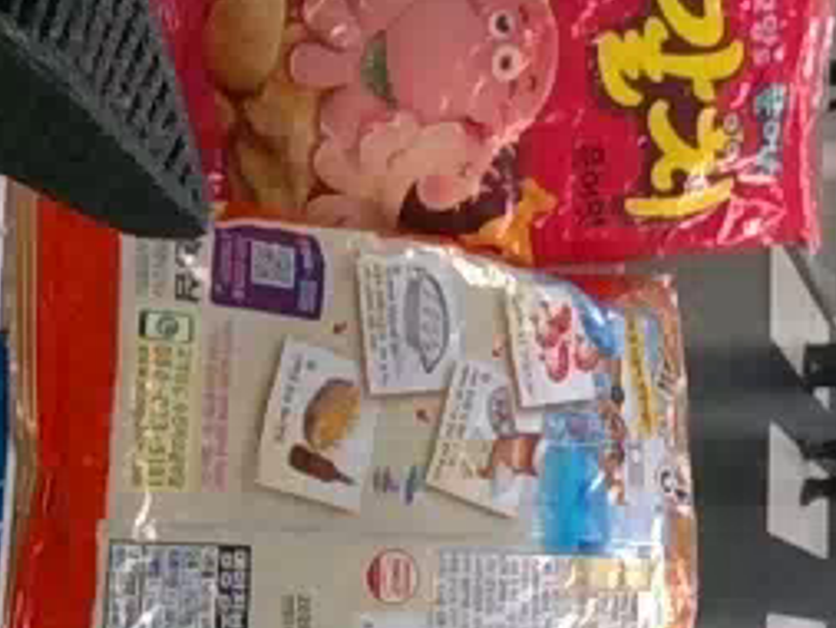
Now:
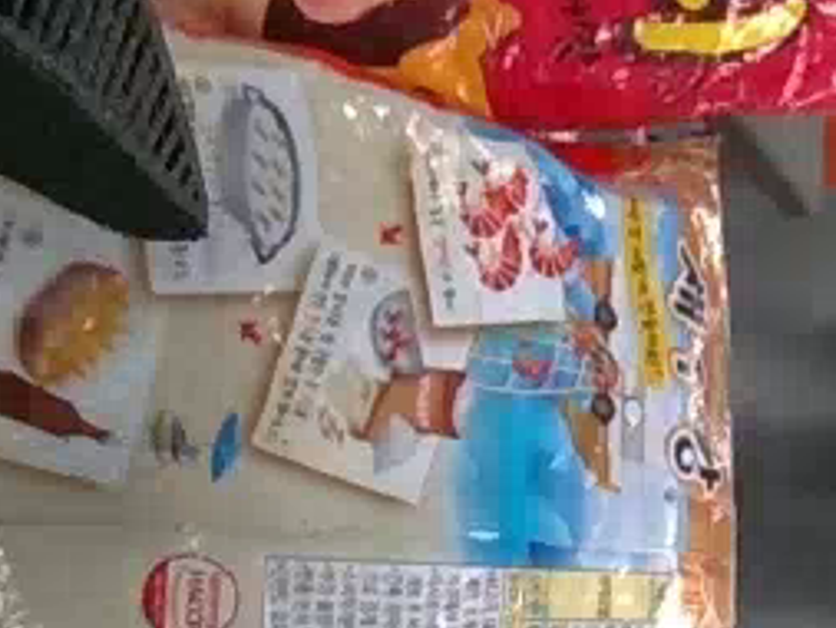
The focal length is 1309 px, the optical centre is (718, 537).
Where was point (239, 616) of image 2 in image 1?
[420, 587]
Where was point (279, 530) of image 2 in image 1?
[440, 534]
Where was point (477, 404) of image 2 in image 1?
[547, 454]
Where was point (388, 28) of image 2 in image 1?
[473, 210]
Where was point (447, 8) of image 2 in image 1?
[509, 195]
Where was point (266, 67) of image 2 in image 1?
[423, 254]
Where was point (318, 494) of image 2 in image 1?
[461, 512]
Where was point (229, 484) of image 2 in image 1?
[414, 507]
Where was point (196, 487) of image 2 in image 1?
[397, 509]
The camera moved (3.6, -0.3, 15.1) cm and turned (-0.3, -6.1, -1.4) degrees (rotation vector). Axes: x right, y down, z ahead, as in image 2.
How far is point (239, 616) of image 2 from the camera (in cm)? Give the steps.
Match in image 1: (420, 587)
Lens distortion: small
Corrected for the turn = (420, 587) rotated by (0.3, 6.1, 1.4) degrees = (563, 574)
Parallax in x = 563 - 239 = 324 px
Pixels from centre = 563 - 718 = -155 px
Depth = (focal length * move right - pixels from centre * move ahead) / parallax = (1309 * 3.6 - (-155) * 15.1) / 324 = (4712.4 - (-2340.5)) / 324 = 7052.9 / 324 = 21.8 cm
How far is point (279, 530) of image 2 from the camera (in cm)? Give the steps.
Match in image 1: (440, 534)
Lens distortion: small
Corrected for the turn = (440, 534) rotated by (0.3, 6.1, 1.4) degrees = (583, 522)
Parallax in x = 583 - 279 = 304 px
Pixels from centre = 583 - 718 = -135 px
Depth = (focal length * move right - pixels from centre * move ahead) / parallax = (1309 * 3.6 - (-135) * 15.1) / 304 = (4712.4 - (-2038.5)) / 304 = 6750.9 / 304 = 22.2 cm
